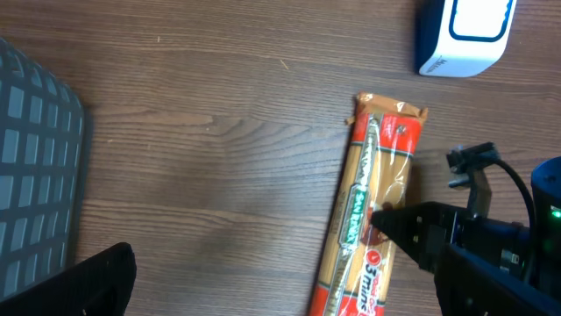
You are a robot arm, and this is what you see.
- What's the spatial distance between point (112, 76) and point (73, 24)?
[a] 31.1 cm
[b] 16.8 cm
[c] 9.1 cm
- c
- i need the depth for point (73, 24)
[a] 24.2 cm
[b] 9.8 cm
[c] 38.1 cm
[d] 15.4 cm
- c
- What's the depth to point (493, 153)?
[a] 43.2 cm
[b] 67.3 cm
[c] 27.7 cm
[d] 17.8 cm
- c
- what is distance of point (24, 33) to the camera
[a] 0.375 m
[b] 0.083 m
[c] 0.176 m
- a
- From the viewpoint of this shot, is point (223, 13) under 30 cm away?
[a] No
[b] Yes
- a
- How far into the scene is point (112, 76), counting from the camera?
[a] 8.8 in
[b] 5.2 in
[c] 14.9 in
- c
